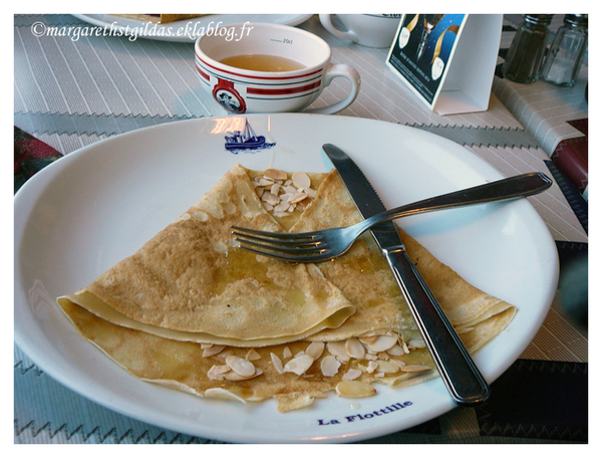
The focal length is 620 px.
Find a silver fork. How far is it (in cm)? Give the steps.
Position in the image: (348, 235)
Edges: (243, 247), (550, 181)
Apparent size = √((550 - 243)² + (247 - 181)²) = 314 px
Actual size ≈ 18.7 cm
Depth = focal length × actual size / apparent size = 620 × 18.7 / 314 = 36.9 cm
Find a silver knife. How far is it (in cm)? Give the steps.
Position in the image: (414, 290)
Edges: (328, 144), (477, 403)
Apparent size = √((477 - 328)² + (403 - 144)²) = 299 px
Actual size ≈ 15.2 cm
Depth = focal length × actual size / apparent size = 620 × 15.2 / 299 = 31.5 cm
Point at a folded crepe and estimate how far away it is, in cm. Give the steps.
Position in the image: (263, 306)
Edges: (62, 298), (512, 314)
Apparent size = √((512 - 62)² + (314 - 298)²) = 450 px
Actual size ≈ 23.7 cm
Depth = focal length × actual size / apparent size = 620 × 23.7 / 450 = 32.7 cm
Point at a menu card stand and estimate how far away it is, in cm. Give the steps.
Position in the image: (447, 58)
Edges: (391, 44), (494, 70)
Apparent size = √((494 - 391)² + (70 - 44)²) = 106 px
Actual size ≈ 9.2 cm
Depth = focal length × actual size / apparent size = 620 × 9.2 / 106 = 53.8 cm
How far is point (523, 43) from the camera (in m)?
0.578
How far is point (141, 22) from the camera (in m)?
0.586
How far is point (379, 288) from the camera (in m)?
0.348
